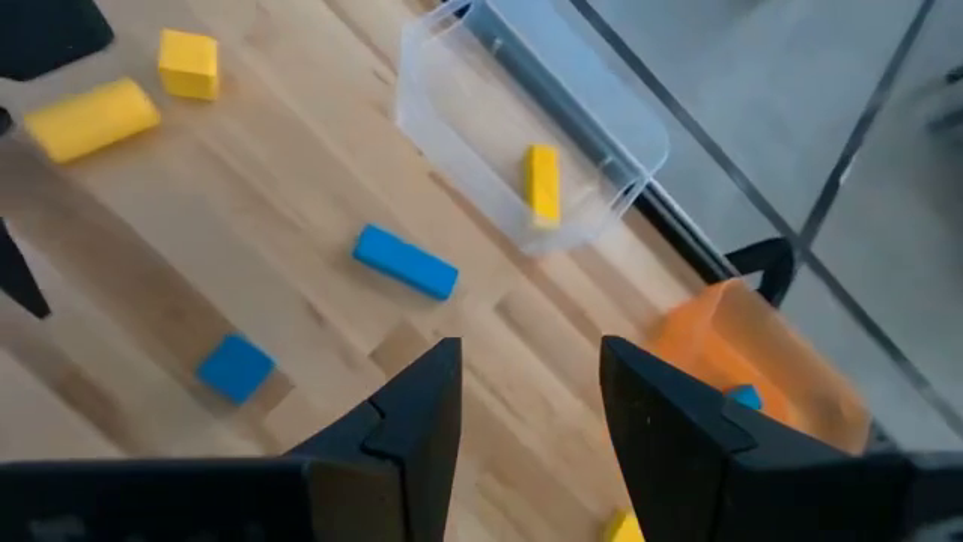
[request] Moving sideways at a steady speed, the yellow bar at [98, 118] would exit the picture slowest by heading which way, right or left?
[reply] Right
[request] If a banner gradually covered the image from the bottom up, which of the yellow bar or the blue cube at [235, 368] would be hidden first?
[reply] The blue cube
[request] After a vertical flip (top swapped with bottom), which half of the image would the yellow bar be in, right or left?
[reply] Left
